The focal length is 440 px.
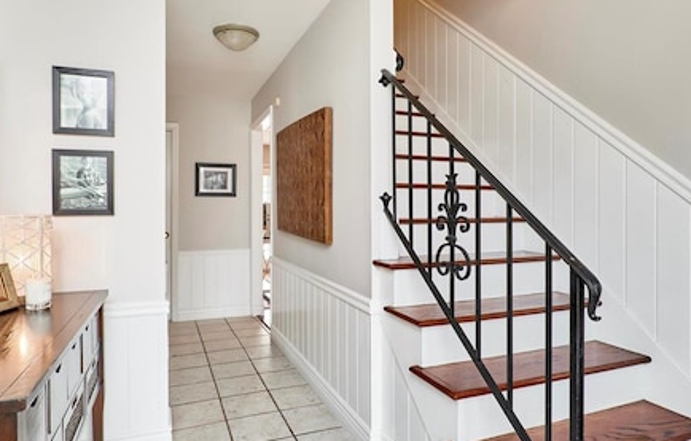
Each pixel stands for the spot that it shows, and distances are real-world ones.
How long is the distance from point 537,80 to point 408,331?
5.05ft

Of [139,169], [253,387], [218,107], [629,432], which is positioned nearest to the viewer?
[629,432]

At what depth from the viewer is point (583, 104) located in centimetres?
218

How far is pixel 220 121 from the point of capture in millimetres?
4860

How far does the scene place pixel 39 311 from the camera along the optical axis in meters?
1.63

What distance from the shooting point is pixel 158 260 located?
7.01 ft

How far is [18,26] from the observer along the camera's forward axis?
1.90 metres

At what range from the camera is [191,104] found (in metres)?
4.71

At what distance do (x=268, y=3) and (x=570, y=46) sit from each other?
172 centimetres

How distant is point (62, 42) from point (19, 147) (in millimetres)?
515

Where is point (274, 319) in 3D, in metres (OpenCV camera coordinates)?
(-0.64, 0.88, 3.94)

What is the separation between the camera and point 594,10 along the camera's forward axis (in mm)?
2111

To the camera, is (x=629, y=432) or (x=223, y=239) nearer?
(x=629, y=432)

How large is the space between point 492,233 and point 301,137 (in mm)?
1384

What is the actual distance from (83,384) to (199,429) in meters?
1.01

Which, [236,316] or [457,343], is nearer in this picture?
[457,343]

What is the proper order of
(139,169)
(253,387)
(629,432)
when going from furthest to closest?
1. (253,387)
2. (139,169)
3. (629,432)

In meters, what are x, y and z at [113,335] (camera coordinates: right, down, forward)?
(-1.12, 0.55, 2.09)

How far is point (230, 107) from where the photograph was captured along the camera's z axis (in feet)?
16.0

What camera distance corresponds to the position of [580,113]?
2.17 m

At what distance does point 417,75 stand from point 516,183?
139cm

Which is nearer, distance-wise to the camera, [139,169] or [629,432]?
[629,432]

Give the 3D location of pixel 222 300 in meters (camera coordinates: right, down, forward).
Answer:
(-1.40, 0.90, 4.94)
